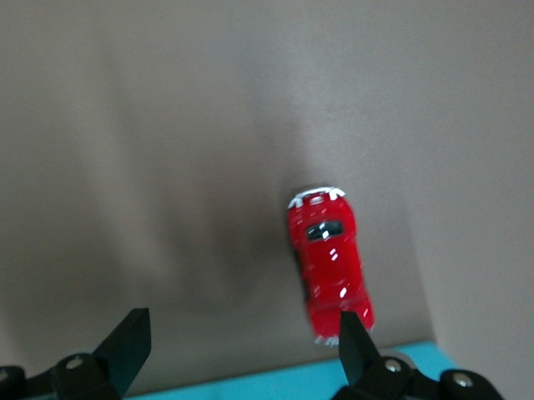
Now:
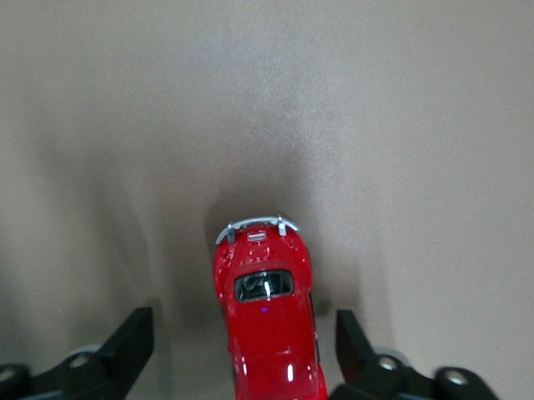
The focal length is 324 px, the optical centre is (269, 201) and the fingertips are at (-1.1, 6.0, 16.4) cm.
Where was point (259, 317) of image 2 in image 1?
[321, 252]
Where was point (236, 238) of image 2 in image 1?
[303, 203]
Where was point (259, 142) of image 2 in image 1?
[312, 136]
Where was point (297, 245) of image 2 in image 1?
[344, 206]
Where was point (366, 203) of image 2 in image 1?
[392, 173]
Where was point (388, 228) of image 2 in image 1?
[409, 190]
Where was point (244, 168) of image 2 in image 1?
[302, 156]
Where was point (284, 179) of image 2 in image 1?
[332, 161]
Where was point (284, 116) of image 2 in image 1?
[328, 117]
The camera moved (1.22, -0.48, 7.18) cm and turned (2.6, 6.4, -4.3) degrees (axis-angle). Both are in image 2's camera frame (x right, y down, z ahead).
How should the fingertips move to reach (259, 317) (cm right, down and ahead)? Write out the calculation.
In image 1: (321, 252)
Lens distortion: small
With the camera's turn undone = (321, 252) rotated by (-2.6, -6.4, 4.3) degrees = (280, 269)
Disparity in y = 269 − 317 = -48 px
Pixels from centre = 269 − 201 = 68 px
Depth = (focal length × move down − pixels from centre × move ahead) / disparity = (324 × (-0.48) − 68 × 7.18) / (-48) = (-155.52 − 488.24) / (-48) = -643.76 / (-48) = 13.4 cm
Right of the camera = (x − centre x) × depth / focal length = (259 − 269) × 13.4 / 324 = -0.4 cm
Down from the camera = (y − centre y) × depth / focal length = (317 − 201) × 13.4 / 324 = 4.8 cm
From the fingertips = (right, down, depth) − fingertips = (-0.4, 4.8, 13.4) − (-1.1, 6.0, 16.4) = (0.7, -1.2, -3.0) cm
Is that point where the fingertips would close? maybe
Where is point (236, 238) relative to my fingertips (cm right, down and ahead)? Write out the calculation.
In image 1: (303, 203)
Lens distortion: small
With the camera's turn undone = (303, 203) rotated by (-2.6, -6.4, 4.3) degrees = (266, 219)
Disparity in x = 266 − 236 = 30 px
Pixels from centre = 266 − 269 = -3 px
Depth = (focal length × move right − pixels from centre × move ahead) / disparity = (324 × 1.22 − (-3) × 7.18) / 30 = (395.28 − (-21.54)) / 30 = 416.82 / 30 = 13.9 cm
Right of the camera = (x − centre x) × depth / focal length = (236 − 269) × 13.9 / 324 = -1.4 cm
Down from the camera = (y − centre y) × depth / focal length = (238 − 201) × 13.9 / 324 = 1.6 cm
From the fingertips = (right, down, depth) − fingertips = (-1.4, 1.6, 13.9) − (-1.1, 6.0, 16.4) = (-0.3, -4.4, -2.5) cm
Is that point where the fingertips would close? no
